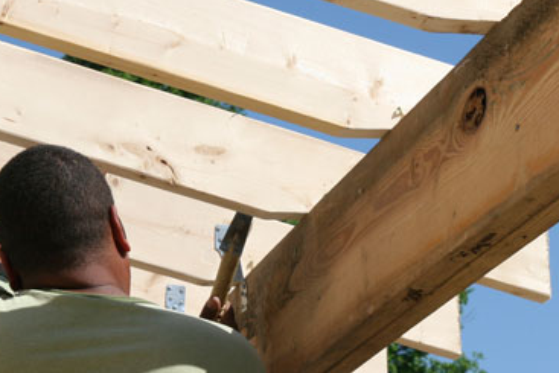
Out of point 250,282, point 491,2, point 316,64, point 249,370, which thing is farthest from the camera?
point 250,282

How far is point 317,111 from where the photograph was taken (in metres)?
3.23

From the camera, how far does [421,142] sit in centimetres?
287

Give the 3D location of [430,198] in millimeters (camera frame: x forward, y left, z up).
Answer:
(2741, -323, -26)

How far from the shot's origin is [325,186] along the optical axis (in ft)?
12.2

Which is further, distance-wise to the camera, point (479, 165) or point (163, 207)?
point (163, 207)

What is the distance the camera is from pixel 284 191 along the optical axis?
3683 millimetres

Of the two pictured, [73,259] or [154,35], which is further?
[154,35]

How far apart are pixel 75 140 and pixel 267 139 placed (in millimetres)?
552

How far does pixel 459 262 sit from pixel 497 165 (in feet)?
0.92

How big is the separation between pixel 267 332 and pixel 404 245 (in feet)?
3.12

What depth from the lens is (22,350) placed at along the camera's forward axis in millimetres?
2121

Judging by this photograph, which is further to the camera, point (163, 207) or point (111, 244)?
point (163, 207)

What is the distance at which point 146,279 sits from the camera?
493cm

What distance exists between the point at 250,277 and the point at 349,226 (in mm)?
868

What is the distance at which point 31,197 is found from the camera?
2.22 metres

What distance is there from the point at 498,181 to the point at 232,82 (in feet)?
3.29

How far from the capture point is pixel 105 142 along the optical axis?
3.64m

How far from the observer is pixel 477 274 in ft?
8.95

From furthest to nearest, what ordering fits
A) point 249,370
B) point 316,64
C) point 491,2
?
point 316,64, point 491,2, point 249,370

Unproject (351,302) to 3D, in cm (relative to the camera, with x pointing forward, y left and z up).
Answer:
(309, -17, -28)

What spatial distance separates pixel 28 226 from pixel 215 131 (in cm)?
149

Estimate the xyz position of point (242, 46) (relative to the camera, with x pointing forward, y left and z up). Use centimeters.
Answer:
(326, 9, 35)
